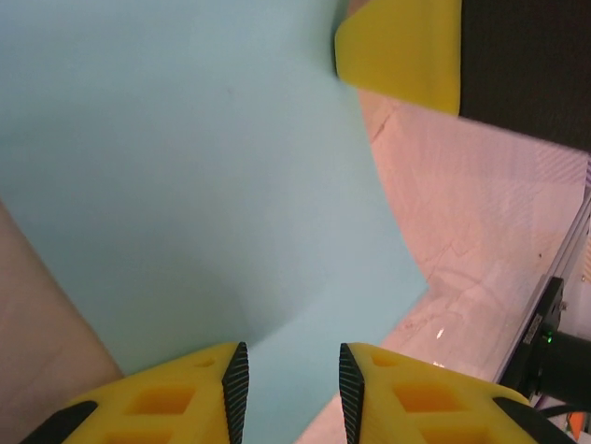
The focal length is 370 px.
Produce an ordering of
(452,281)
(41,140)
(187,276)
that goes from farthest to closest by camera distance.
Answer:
(452,281), (187,276), (41,140)

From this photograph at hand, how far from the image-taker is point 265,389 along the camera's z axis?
0.346 feet

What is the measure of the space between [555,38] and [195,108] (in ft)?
0.232

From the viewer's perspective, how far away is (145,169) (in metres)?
0.071

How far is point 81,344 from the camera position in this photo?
0.222ft

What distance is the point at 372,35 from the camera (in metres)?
0.090

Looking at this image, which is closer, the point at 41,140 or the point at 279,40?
the point at 41,140

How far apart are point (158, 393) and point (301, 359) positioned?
0.055 m

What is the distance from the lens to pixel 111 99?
0.214 feet

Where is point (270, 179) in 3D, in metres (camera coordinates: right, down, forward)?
(-0.007, -0.011, 0.095)

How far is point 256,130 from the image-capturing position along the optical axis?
8.9 centimetres

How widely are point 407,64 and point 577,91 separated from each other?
0.033 metres

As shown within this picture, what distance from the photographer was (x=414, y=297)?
0.166 meters

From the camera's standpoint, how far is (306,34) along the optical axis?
9.6cm

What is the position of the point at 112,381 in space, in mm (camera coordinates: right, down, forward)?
(-37, 32, 73)

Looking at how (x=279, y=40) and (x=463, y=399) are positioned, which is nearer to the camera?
(x=463, y=399)

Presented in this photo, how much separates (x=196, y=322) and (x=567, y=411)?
37.0 centimetres
